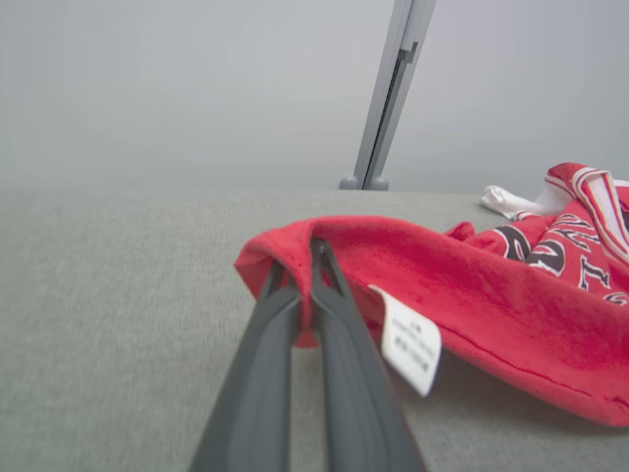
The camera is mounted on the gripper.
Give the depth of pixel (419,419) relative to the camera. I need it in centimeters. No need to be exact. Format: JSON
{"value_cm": 17}
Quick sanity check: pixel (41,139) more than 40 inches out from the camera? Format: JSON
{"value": false}
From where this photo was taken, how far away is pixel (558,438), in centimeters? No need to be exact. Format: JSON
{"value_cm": 17}
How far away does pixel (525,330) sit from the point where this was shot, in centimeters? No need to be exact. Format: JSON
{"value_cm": 15}
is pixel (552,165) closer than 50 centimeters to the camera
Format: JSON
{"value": false}
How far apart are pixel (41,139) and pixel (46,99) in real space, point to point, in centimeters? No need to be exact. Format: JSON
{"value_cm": 8}
